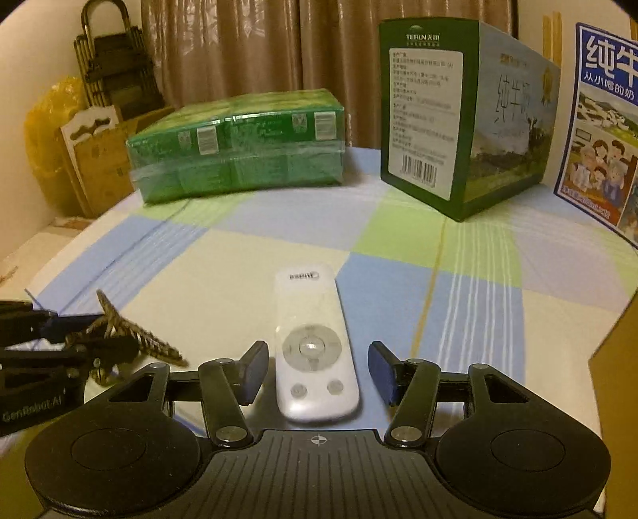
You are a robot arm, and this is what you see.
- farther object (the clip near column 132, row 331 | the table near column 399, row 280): The table
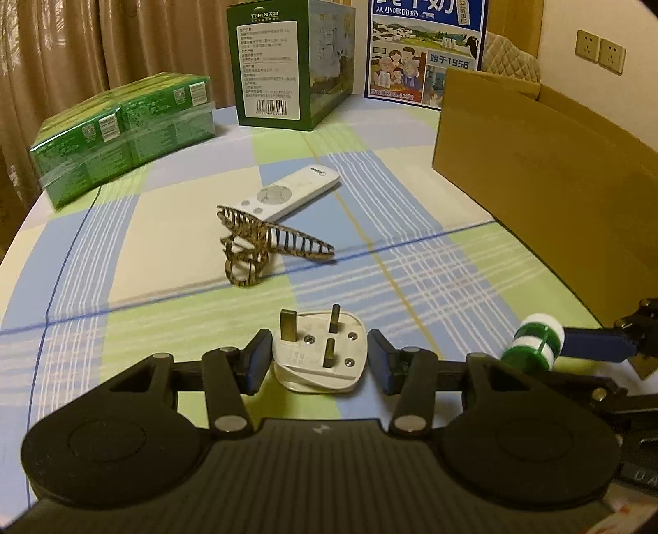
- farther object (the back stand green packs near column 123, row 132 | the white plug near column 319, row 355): The back stand green packs
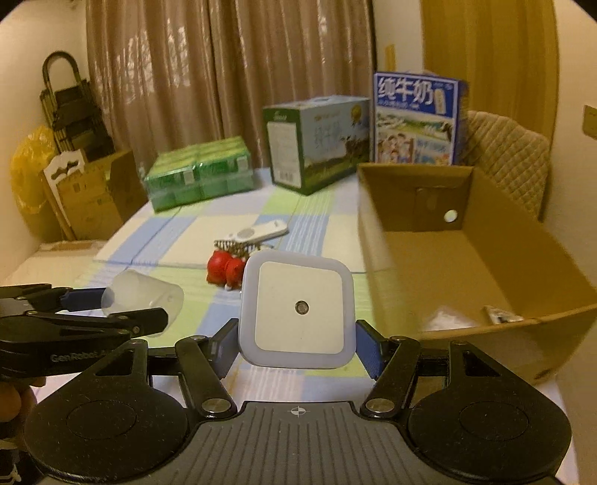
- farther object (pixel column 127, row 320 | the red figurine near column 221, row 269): The red figurine near column 221, row 269
